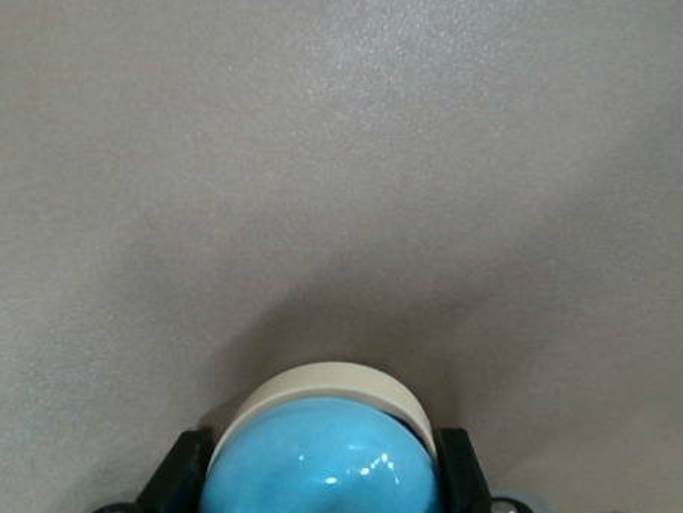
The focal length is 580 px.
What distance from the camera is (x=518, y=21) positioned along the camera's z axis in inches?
5.42

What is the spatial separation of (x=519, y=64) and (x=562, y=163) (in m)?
0.027

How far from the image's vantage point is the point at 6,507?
162 mm

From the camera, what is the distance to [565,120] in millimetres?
140

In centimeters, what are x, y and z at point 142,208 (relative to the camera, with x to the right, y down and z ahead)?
(-5.1, -1.2, 14.9)

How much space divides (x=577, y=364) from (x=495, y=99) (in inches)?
2.81

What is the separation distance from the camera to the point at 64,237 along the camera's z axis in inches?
5.94

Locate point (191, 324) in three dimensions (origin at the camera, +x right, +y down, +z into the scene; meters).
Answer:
(-0.039, 0.018, 0.152)

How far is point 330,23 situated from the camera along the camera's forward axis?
14.0 centimetres

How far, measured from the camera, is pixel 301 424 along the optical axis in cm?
12.3

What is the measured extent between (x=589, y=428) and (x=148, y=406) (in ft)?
0.384

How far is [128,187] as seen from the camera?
148 mm

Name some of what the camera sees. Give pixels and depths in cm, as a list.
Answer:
- light-blue bell [321,495]: 11.4 cm

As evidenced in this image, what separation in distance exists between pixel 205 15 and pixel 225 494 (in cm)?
11.1

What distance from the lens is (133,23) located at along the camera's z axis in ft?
0.467
